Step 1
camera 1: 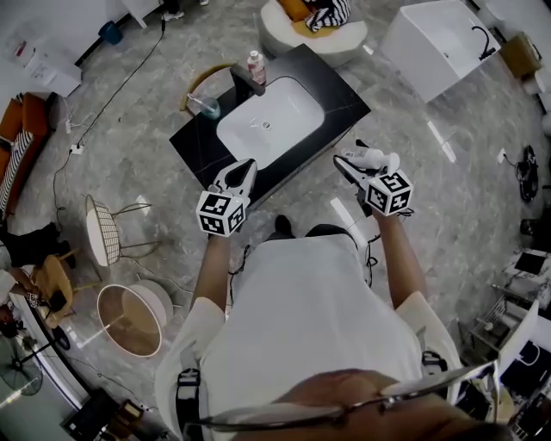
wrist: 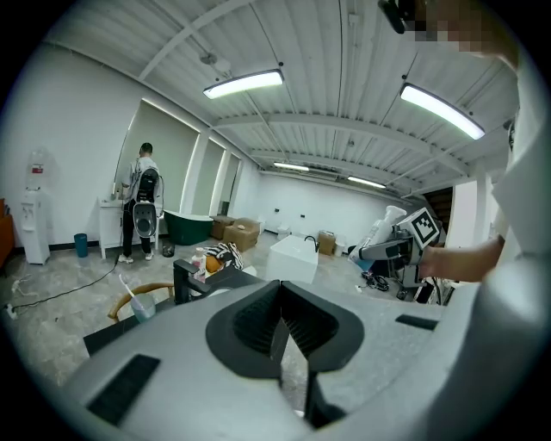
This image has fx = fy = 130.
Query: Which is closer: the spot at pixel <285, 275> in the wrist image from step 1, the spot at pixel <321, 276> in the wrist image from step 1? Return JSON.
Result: {"value": "spot at pixel <285, 275> in the wrist image from step 1"}
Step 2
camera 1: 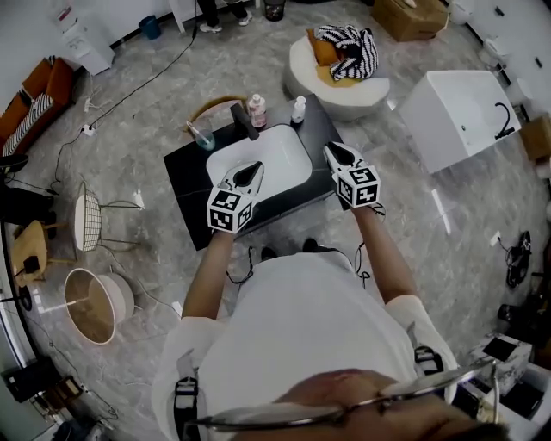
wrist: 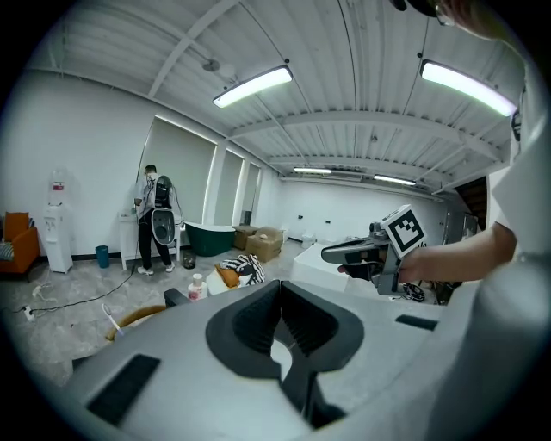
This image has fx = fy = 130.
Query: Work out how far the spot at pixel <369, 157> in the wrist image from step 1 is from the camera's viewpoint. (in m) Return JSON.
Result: {"value_m": 2.50}
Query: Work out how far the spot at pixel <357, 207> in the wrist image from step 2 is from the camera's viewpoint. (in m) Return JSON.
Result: {"value_m": 4.11}
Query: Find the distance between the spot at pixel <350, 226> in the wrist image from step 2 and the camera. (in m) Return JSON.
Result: {"value_m": 4.21}
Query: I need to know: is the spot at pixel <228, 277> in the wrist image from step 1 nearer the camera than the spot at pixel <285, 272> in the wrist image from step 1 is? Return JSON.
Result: {"value": true}
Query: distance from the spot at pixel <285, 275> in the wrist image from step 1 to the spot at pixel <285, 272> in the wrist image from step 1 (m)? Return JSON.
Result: {"value_m": 0.04}
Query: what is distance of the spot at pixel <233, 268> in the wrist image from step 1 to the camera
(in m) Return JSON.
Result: {"value_m": 0.78}
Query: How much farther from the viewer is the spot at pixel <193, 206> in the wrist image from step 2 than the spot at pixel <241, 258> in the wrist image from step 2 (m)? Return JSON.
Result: {"value_m": 1.00}
